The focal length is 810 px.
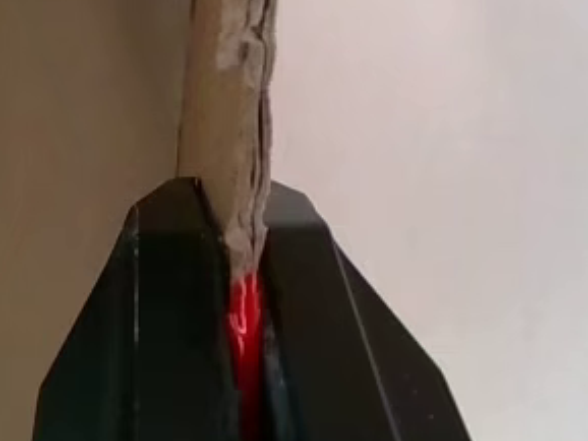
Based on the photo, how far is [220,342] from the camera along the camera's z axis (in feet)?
0.211

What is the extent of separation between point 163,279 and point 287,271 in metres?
0.011

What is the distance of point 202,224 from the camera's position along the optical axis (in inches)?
2.93

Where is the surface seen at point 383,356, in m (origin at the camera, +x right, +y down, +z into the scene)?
(0.007, 0.011, 0.068)

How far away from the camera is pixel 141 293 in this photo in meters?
0.066

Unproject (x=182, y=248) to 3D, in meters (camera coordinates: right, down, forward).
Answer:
(-0.010, 0.003, 0.071)

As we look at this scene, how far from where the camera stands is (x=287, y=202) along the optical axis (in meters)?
0.079

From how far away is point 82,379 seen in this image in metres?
0.062

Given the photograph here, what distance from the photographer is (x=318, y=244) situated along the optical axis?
0.075 metres

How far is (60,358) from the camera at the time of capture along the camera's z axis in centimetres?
6.3

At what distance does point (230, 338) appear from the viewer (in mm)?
65

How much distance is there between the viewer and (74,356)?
0.063 metres

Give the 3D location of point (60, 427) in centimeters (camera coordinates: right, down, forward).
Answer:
(-1.8, 1.6, 6.0)
